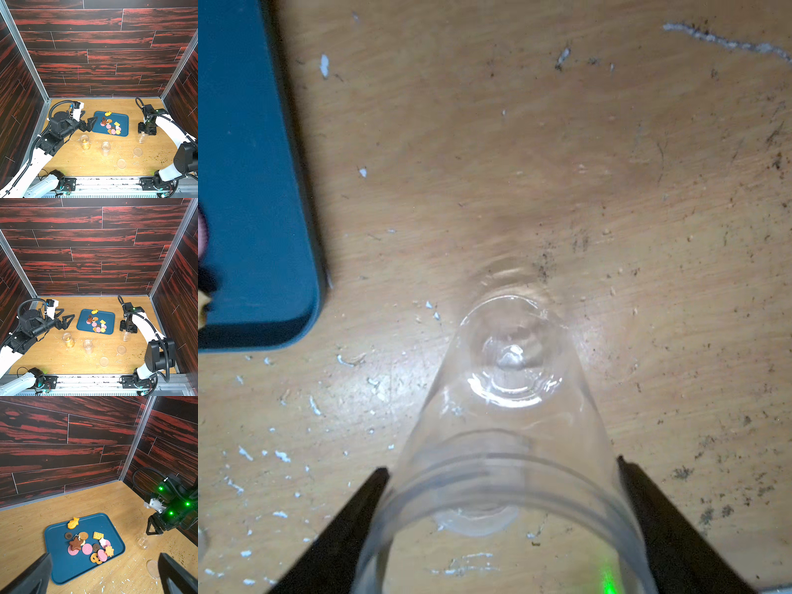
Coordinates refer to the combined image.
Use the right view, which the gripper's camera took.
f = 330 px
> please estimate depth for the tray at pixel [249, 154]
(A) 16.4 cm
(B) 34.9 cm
A
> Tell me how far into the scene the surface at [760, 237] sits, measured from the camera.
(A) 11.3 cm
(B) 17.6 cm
B
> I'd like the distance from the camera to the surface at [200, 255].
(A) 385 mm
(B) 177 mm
B
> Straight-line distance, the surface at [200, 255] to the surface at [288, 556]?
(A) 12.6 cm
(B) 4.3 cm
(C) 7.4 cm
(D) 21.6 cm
D
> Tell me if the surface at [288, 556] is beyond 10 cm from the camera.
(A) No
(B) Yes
B
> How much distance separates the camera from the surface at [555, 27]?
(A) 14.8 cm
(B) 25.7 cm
A
